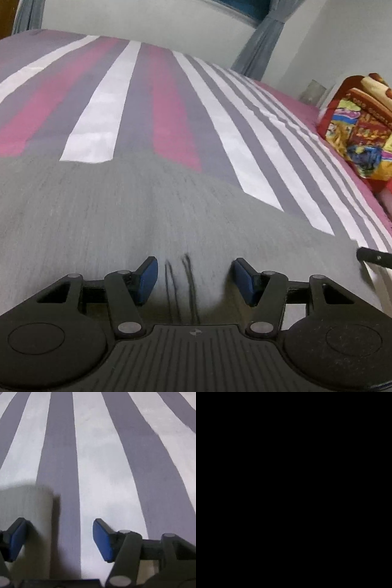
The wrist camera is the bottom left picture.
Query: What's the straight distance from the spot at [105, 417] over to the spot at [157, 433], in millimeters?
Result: 85
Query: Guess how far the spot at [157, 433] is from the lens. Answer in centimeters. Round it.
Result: 24
